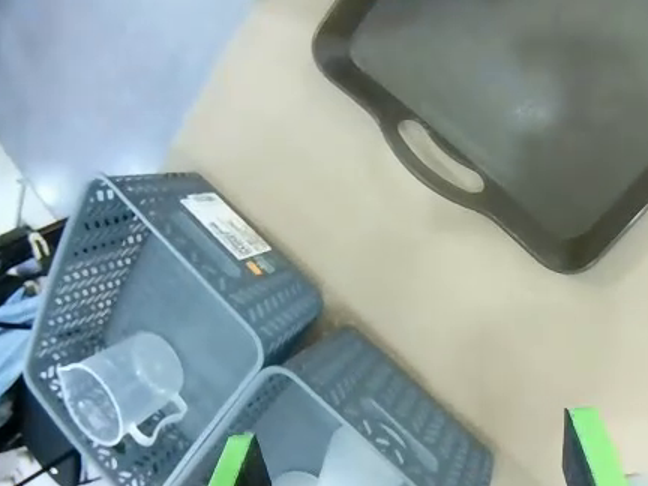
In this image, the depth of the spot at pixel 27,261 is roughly 1.185 metres.
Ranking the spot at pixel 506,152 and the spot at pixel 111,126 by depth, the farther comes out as the spot at pixel 111,126.
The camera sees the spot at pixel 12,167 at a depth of 2.150 metres.
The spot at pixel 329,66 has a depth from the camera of 0.436 metres.
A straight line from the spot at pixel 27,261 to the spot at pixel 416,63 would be 1.112 metres long.
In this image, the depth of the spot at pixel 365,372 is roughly 0.450 metres.
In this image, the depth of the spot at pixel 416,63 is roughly 0.424 metres.
